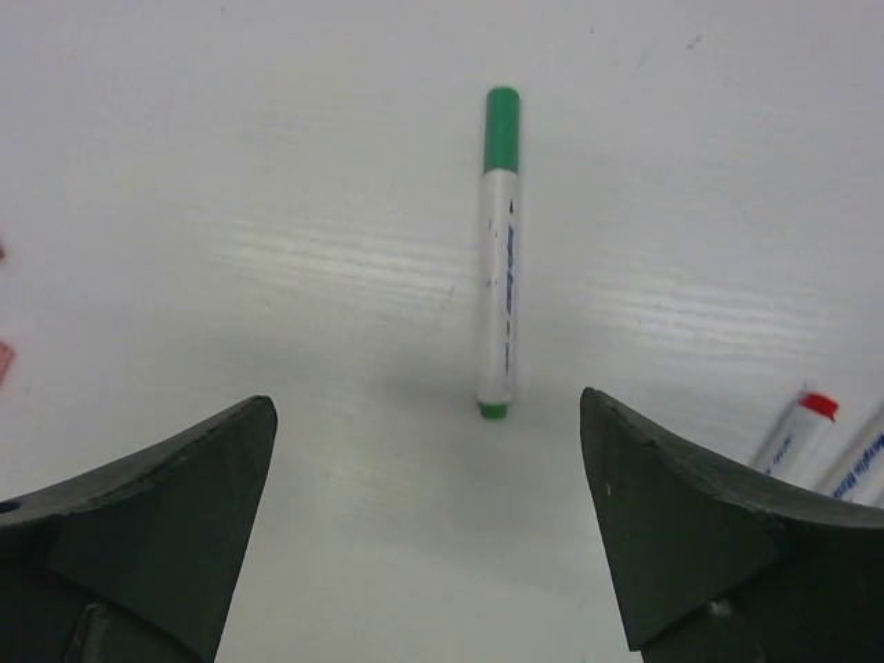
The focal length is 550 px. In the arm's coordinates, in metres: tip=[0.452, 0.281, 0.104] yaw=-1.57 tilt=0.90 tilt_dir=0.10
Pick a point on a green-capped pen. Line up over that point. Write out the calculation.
Green-capped pen: pixel (497, 290)
Spot straight below the gripper: (455, 386)
Gap right in the picture ≈ 0.018 m
Gap up in the picture ≈ 0.037 m
Picture right, in the arm's axes = (cos(yaw), sin(yaw)) = (cos(-1.57), sin(-1.57)) = (0.001, -1.000)
Picture up, in the arm's axes = (-sin(yaw), cos(yaw)) = (1.000, 0.001)
Move = gap right × picture right + gap up × picture up = 0.018 × (0.001, -1.000) + 0.037 × (1.000, 0.001) = (0.037, -0.018) m
Goal = tip + move = (0.452, 0.281) + (0.037, -0.018) = (0.489, 0.263) m
Distance to move = √(0.037² + (-0.018)²) = 0.041 m
Lined up before the move (within 0.02 m)? 0.041 ≥ 0.02, so no
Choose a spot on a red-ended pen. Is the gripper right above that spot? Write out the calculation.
Red-ended pen: pixel (794, 427)
Spot straight below the gripper: (455, 386)
Gap right in the picture ≈ 0.127 m
Gap up in the picture ≈ -0.016 m
Picture right, in the arm's axes = (cos(yaw), sin(yaw)) = (cos(-1.57), sin(-1.57)) = (0.001, -1.000)
Picture up, in the arm's axes = (-sin(yaw), cos(yaw)) = (1.000, 0.001)
Move = gap right × picture right + gap up × picture up = 0.127 × (0.001, -1.000) + (-0.016) × (1.000, 0.001) = (-0.016, -0.127) m
Goal = tip + move = (0.452, 0.281) + (-0.016, -0.127) = (0.436, 0.154) m
Distance to move = √((-0.016)² + (-0.127)²) = 0.128 m
Lined up (within 0.02 m)? 0.128 ≥ 0.02, so no
